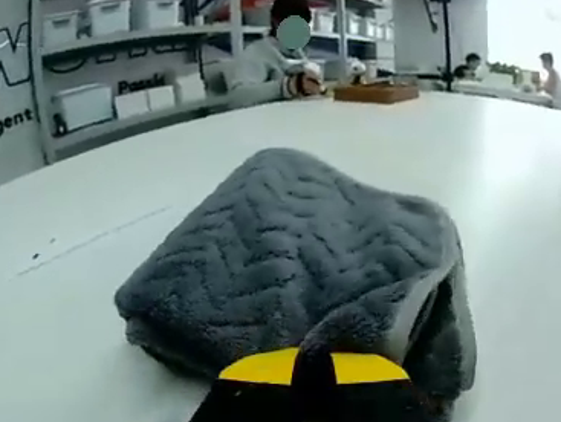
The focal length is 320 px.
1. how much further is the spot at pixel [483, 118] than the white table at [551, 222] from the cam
553 millimeters
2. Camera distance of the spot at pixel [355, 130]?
684 millimeters
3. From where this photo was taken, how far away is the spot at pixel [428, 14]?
1427 millimeters
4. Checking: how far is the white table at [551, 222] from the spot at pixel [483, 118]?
704 millimeters
